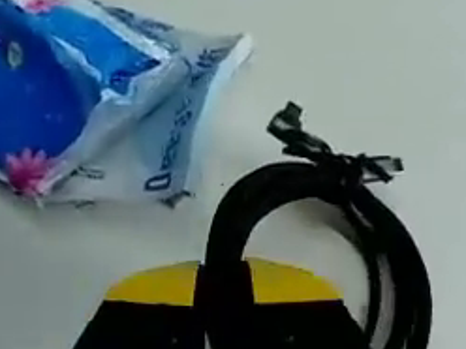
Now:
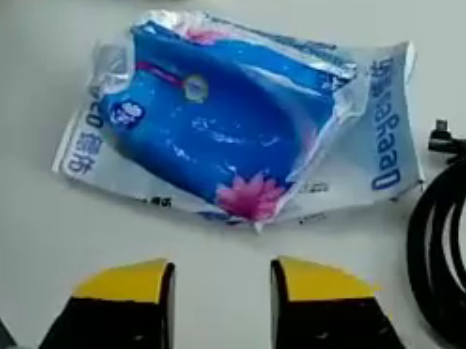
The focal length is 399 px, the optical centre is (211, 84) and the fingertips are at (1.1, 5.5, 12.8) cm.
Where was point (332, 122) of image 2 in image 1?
[99, 108]
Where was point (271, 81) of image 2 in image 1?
[68, 56]
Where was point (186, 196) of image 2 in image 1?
out of view
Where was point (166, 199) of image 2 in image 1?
out of view
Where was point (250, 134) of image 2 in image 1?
[47, 107]
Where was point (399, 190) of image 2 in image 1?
[168, 195]
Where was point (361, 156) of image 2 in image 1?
[148, 150]
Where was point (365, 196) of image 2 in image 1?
[136, 193]
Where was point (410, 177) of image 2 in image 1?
[177, 185]
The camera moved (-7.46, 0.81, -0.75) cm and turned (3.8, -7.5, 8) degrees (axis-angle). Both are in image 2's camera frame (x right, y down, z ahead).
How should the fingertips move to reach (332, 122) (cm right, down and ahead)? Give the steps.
Same point in image 1: (99, 108)
Lens distortion: small
Corrected for the turn = (99, 108) rotated by (-3.8, 7.5, -8) degrees = (159, 145)
Shift in x = 159 − 332 = -173 px
Pixels from centre = 159 − 211 = -52 px
Depth = (focal length × move right − pixels from centre × move ahead) ÷ shift = (399 × (-7.46) − (-52) × (-0.75)) ÷ (-173) = (-2976.54 − 39) ÷ (-173) = -3015.54 ÷ (-173) = 17.4 cm
Right of the camera ≈ 5.5 cm
Down from the camera ≈ 1.7 cm
From the fingertips = (right, down, depth) − fingertips = (5.5, 1.7, 17.4) − (1.1, 5.5, 12.8) = (4.4, -3.8, 4.6) cm
Would closing now pinch that exact spot? no
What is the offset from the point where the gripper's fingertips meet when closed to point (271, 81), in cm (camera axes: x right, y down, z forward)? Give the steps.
Same point in image 1: (68, 56)
Lens distortion: small
Corrected for the turn = (68, 56) rotated by (-3.8, 7.5, -8) degrees = (124, 99)
Shift in x = 124 − 271 = -147 px
Pixels from centre = 124 − 211 = -87 px
Depth = (focal length × move right − pixels from centre × move ahead) ÷ shift = (399 × (-7.46) − (-87) × (-0.75)) ÷ (-147) = (-2976.54 − 65.25) ÷ (-147) = -3041.79 ÷ (-147) = 20.7 cm
Right of the camera = (x − centre x) × depth ÷ focal length = (271 − 211) × 20.7 ÷ 399 = 3.1 cm
Down from the camera = (y − centre y) × depth ÷ focal length = (81 − 84) × 20.7 ÷ 399 = -0.2 cm
From the fingertips = (right, down, depth) − fingertips = (3.1, -0.2, 20.7) − (1.1, 5.5, 12.8) = (2.0, -5.7, 7.9) cm
Would closing now pinch that exact spot? no
